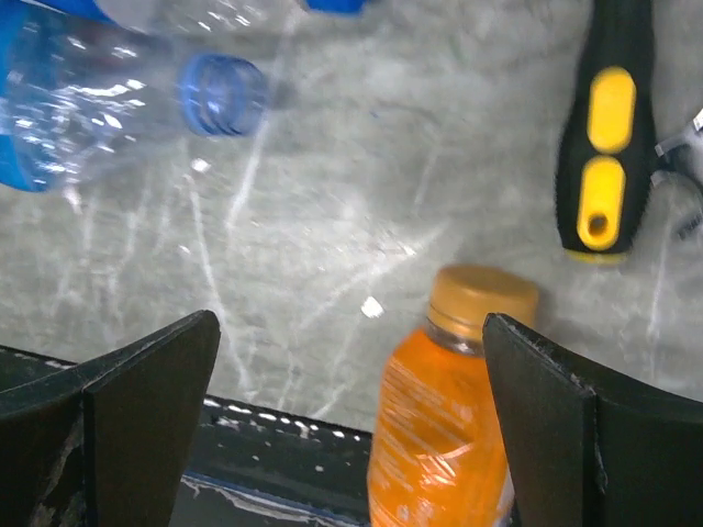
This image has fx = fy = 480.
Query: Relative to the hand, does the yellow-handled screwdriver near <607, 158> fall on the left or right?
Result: right
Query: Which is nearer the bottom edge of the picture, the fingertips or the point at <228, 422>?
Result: the point at <228, 422>
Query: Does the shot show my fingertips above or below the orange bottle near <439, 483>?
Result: above
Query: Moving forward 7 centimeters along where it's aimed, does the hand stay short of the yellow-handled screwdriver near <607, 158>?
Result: no
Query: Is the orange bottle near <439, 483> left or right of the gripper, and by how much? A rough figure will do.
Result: 3 centimeters to the right
